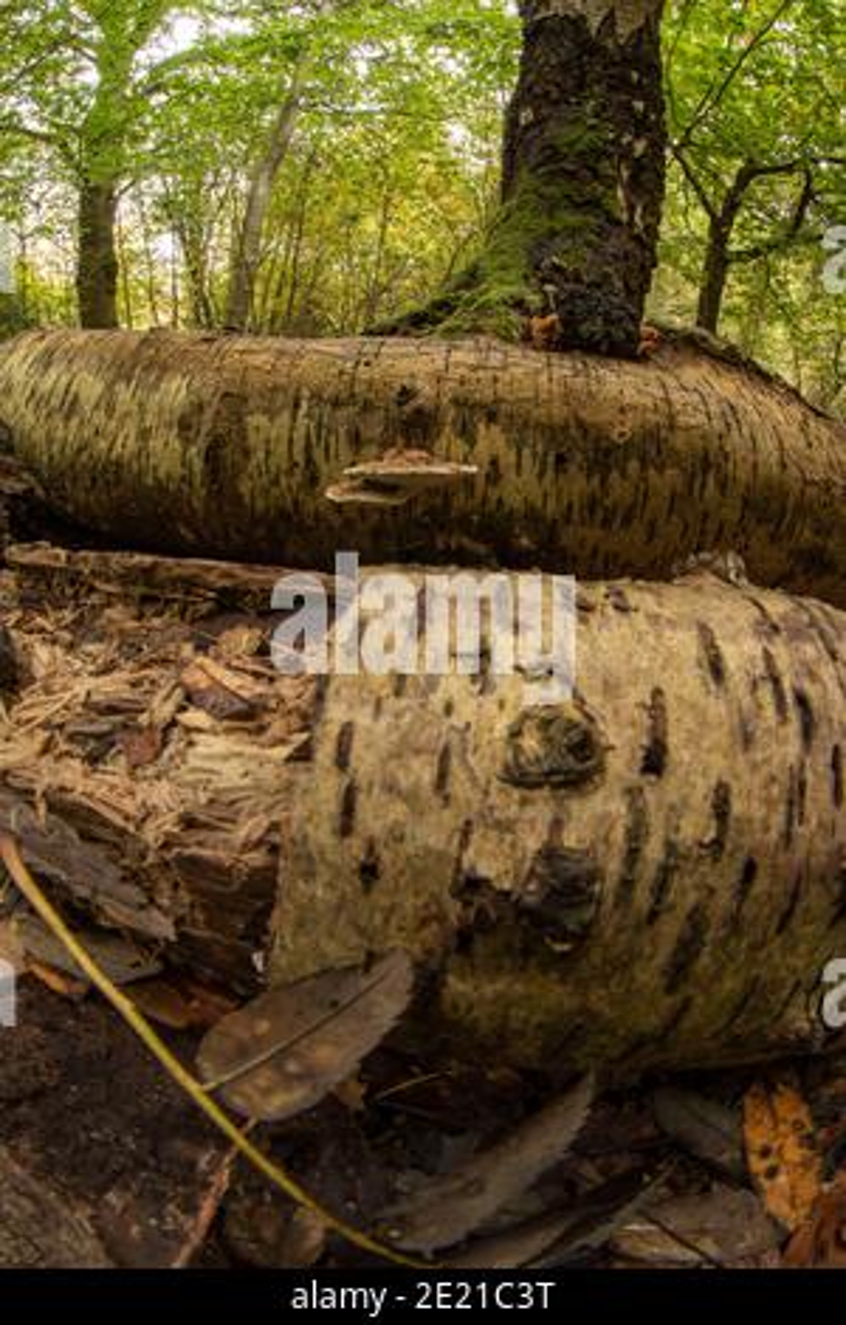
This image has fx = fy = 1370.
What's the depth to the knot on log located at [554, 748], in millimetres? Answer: 571 millimetres
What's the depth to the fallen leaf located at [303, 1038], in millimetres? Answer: 538 millimetres
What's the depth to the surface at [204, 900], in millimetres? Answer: 605 millimetres
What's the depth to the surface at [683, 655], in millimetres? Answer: 611 millimetres
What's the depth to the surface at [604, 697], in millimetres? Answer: 592 millimetres
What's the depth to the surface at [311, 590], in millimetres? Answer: 819 millimetres
